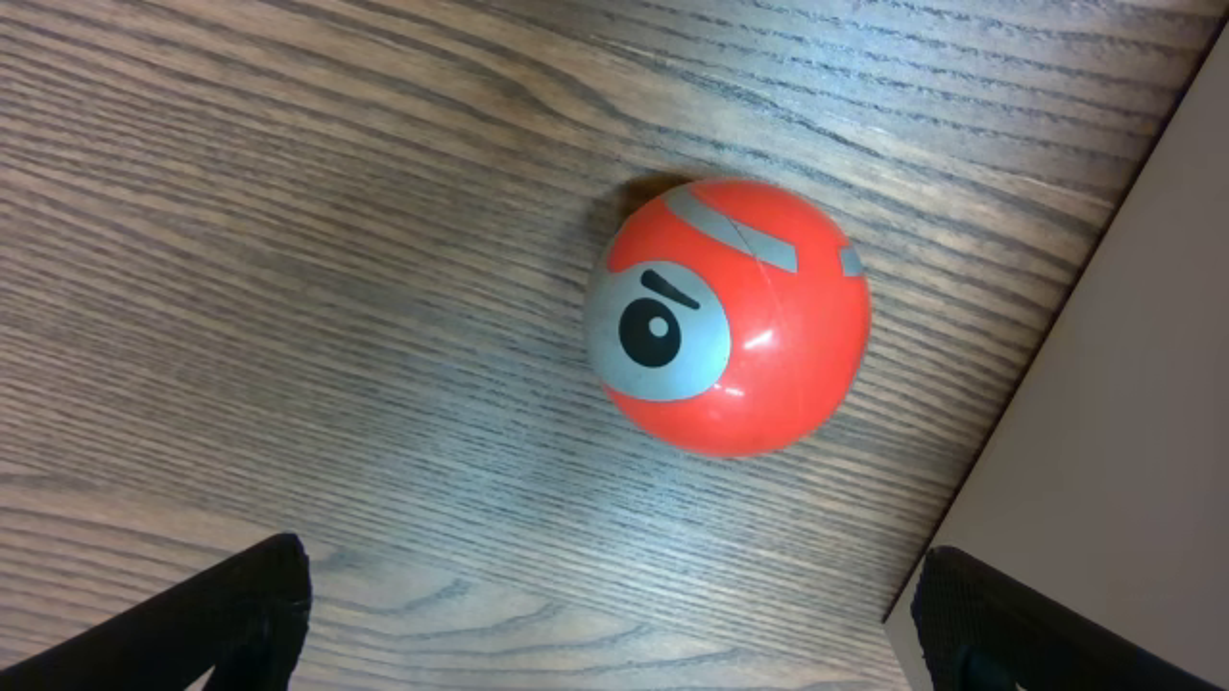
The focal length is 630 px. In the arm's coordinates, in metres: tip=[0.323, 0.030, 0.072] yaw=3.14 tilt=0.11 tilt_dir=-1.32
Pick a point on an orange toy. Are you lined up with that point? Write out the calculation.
Orange toy: pixel (726, 306)
Where the gripper would land: (622, 369)
Error right in the image ≈ 0.019 m
Error up in the image ≈ 0.035 m
Image right, in the arm's axes = (cos(yaw), sin(yaw)) = (cos(3.14), sin(3.14)) = (-1.000, 0.002)
Image up, in the arm's axes = (-sin(yaw), cos(yaw)) = (-0.002, -1.000)
Move = error right × image right + error up × image up = 0.019 × (-1.000, 0.002) + 0.035 × (-0.002, -1.000) = (-0.019, -0.035) m
Goal = tip + move = (0.323, 0.030) + (-0.019, -0.035) = (0.304, -0.005) m
Distance to move = √((-0.019)² + (-0.035)²) = 0.040 m
Lined up (within 0.02 m)? 0.040 ≥ 0.02, so no
